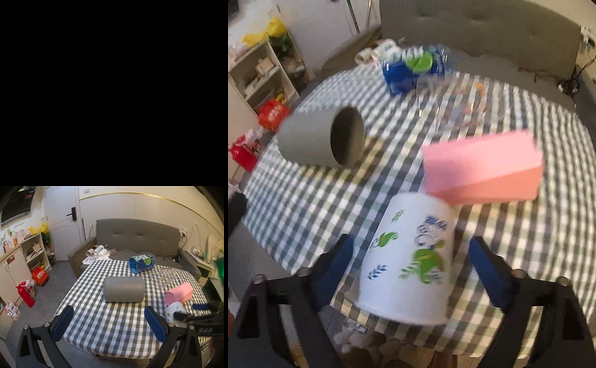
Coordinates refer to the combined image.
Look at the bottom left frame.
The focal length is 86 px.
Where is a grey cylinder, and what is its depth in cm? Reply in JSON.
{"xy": [124, 289], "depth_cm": 19.8}
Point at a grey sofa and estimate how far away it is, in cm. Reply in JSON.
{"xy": [134, 238], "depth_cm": 94.2}
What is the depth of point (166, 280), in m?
0.29
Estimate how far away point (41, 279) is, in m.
1.04
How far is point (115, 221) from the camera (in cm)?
90.1
